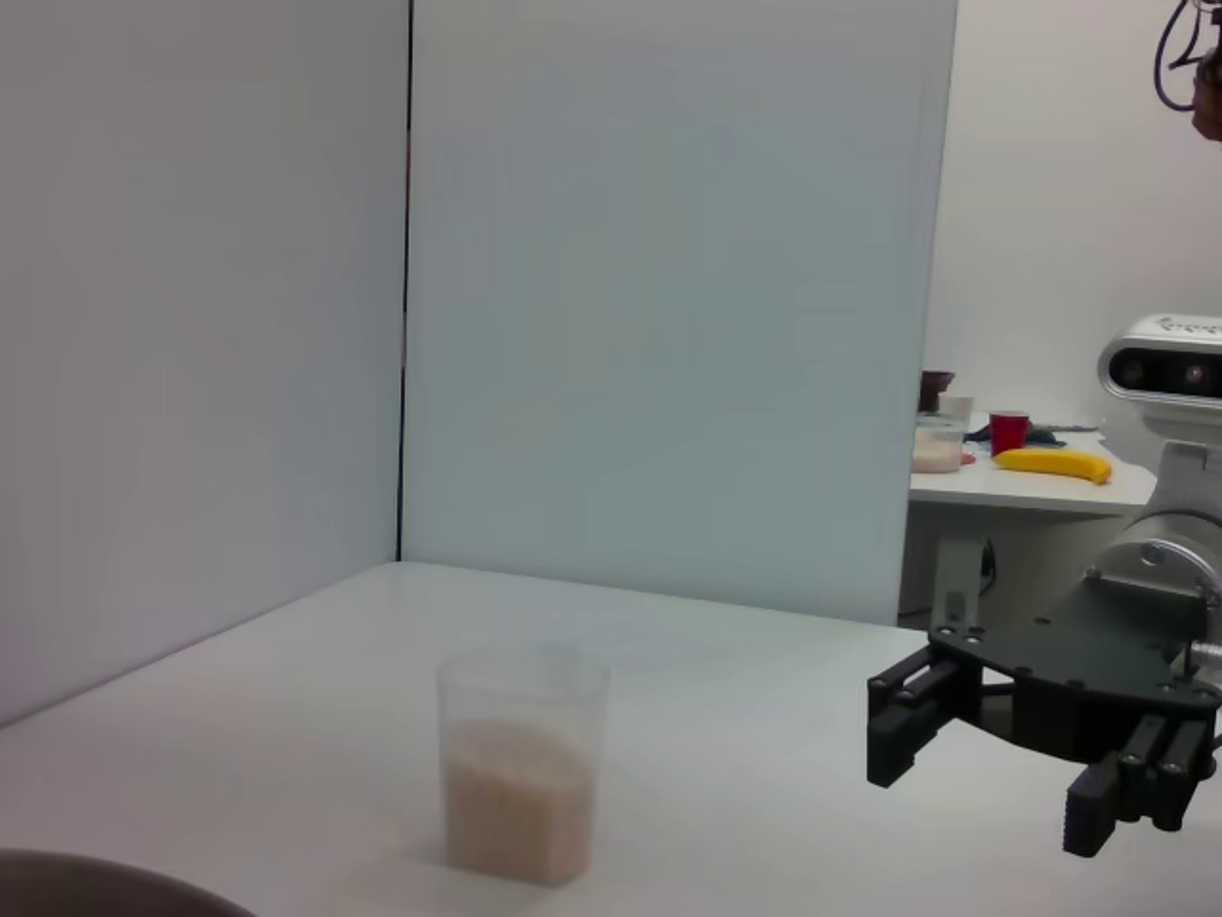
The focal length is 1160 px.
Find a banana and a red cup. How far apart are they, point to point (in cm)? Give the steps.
Banana: at (1089, 467), depth ≈ 183.2 cm
Red cup: at (1007, 425), depth ≈ 201.4 cm
Offset across the image ≈ 9.6 cm
Depth offset = 201.4 − 183.2 = 18.2 cm
Total distance = √(offset across the image² + depth offset²) = √(9.6² + 18.2²) = 20.6 cm
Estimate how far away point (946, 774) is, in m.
0.58
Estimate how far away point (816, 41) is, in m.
0.81
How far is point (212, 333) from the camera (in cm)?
71.6
